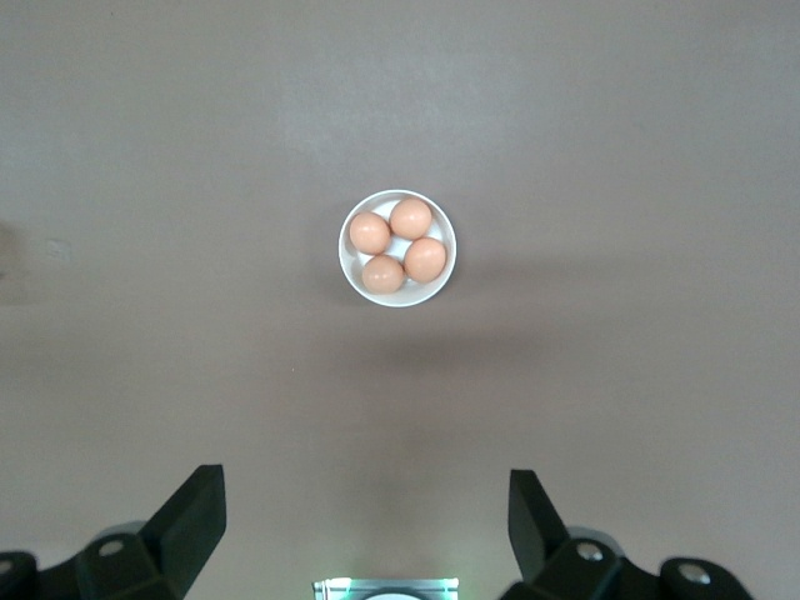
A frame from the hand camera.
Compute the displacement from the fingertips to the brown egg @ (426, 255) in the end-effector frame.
right 38 mm, then up 68 mm, then forward 330 mm
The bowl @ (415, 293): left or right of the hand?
right
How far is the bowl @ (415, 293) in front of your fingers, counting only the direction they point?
approximately 351 mm
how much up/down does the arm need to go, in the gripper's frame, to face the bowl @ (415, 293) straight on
up 29 mm
